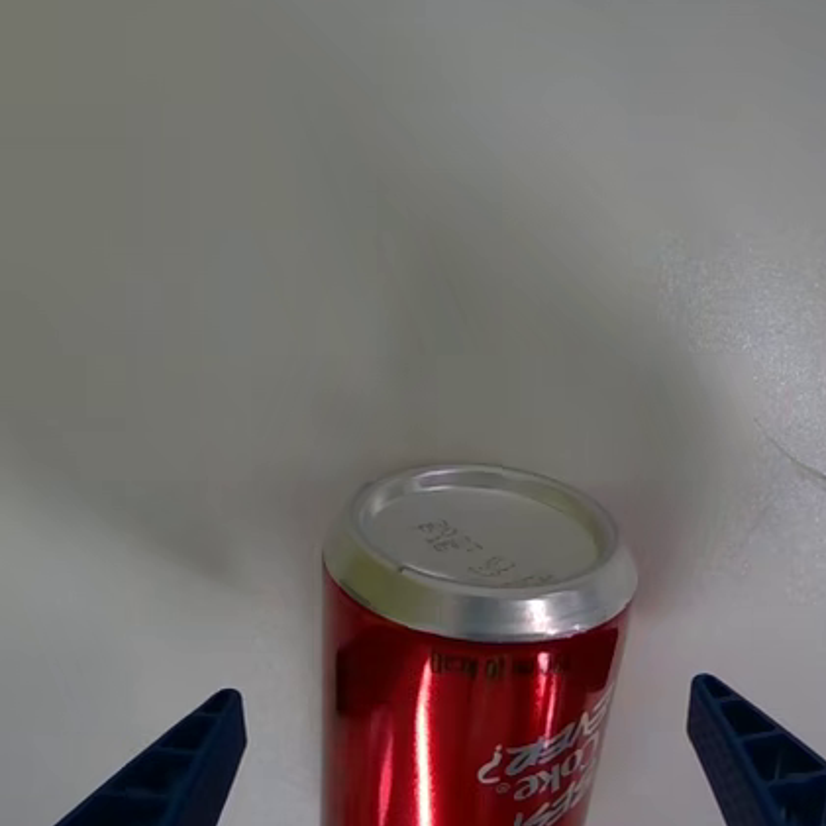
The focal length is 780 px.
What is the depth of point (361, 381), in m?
0.145
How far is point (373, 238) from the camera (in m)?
0.134
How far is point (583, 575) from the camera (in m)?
0.116
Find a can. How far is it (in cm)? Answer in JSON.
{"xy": [471, 775], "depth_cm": 11.4}
